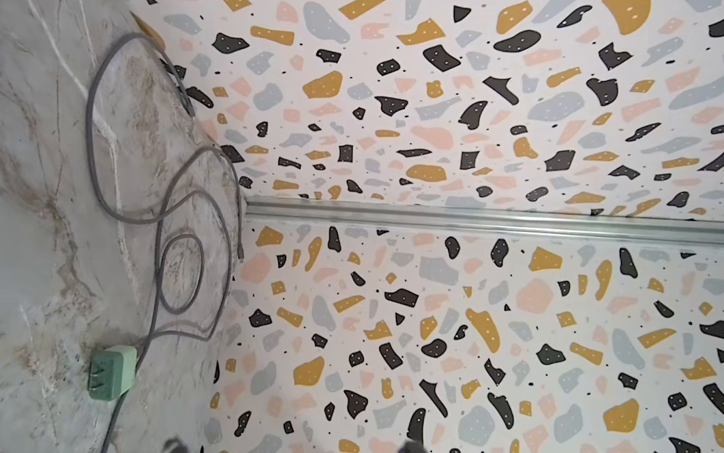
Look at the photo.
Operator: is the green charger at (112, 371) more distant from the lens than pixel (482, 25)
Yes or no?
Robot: No.
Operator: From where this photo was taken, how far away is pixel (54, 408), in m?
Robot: About 0.370m.
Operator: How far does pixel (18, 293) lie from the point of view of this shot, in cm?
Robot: The camera is 32.1cm from pixel (18, 293).
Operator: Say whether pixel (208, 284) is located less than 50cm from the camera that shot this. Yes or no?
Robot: No.
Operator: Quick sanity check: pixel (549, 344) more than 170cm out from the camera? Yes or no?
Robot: No.
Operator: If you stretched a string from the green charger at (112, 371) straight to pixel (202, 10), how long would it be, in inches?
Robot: ~14.1in
